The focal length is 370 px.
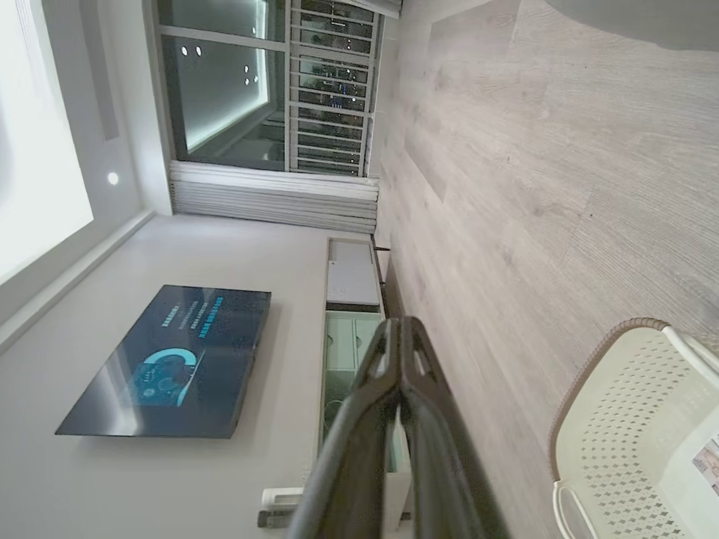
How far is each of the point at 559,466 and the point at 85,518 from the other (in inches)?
67.75

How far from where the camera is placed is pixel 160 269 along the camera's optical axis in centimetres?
309.9

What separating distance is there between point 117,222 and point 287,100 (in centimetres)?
205.1

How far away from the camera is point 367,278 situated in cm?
249.6

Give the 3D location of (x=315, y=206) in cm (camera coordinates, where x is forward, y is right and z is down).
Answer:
(407.4, -46.0, -67.0)

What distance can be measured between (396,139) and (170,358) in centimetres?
229.4

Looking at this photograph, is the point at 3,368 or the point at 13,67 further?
the point at 13,67

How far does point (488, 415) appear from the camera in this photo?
1.088m

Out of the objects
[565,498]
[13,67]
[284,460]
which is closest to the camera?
[565,498]

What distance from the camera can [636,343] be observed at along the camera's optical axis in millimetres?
417

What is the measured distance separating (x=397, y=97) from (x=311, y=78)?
1.246 meters

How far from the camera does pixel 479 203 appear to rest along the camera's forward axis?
49.36 inches

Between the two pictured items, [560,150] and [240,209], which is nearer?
[560,150]

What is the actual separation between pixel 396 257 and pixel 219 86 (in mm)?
2923

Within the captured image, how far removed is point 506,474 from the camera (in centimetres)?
95.4

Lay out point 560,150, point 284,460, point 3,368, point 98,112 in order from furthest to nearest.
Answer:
point 98,112 > point 3,368 > point 284,460 > point 560,150

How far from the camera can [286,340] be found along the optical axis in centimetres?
245.1

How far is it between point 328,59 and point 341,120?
604 millimetres

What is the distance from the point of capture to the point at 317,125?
4142 mm

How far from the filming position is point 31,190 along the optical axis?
2.883m

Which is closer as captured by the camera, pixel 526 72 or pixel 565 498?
pixel 565 498

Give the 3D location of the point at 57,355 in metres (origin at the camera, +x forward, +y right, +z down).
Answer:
(2.183, -1.655, 0.472)

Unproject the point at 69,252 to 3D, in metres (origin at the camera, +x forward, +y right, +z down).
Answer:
(3.046, -2.214, -0.128)
